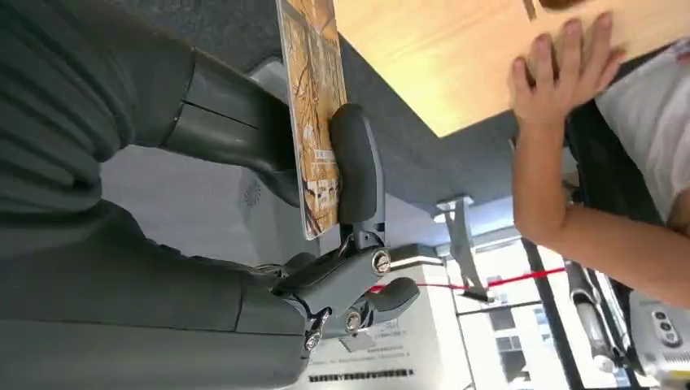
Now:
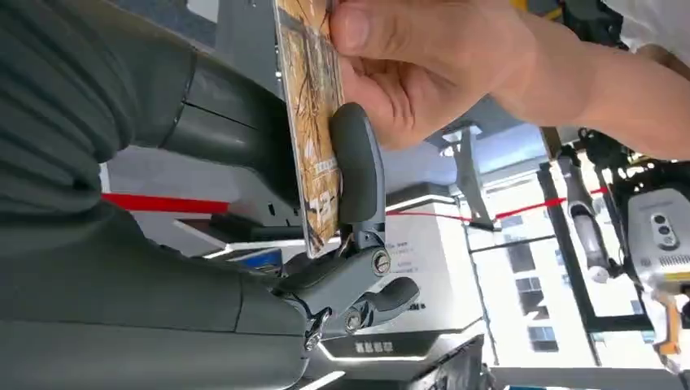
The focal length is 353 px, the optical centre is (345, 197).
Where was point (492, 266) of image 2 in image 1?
[480, 330]
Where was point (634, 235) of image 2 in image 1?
[637, 328]
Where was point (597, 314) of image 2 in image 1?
[586, 386]
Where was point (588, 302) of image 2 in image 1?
[576, 373]
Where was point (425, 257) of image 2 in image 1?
[413, 320]
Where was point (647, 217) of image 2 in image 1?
[648, 312]
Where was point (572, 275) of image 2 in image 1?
[559, 343]
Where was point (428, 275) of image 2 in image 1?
[416, 340]
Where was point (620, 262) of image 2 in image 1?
[623, 351]
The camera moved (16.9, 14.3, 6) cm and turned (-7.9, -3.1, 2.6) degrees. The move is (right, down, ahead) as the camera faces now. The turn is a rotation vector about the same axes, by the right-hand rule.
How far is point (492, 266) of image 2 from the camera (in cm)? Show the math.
Match in image 1: (480, 330)
Lens distortion: small
With the camera's turn undone = (480, 330) rotated by (7.9, 3.1, -2.6) degrees = (501, 273)
Disparity in x = 501 - 492 = 9 px, too small to triangulate
Depth by eye ~ 572.3 cm
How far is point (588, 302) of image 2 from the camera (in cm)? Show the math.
Match in image 1: (576, 373)
Lens distortion: small
With the camera's turn undone = (576, 373) rotated by (7.9, 3.1, -2.6) degrees = (597, 310)
Disparity in x = 597 - 588 = 9 px, too small to triangulate
Depth by eye ~ 492.0 cm
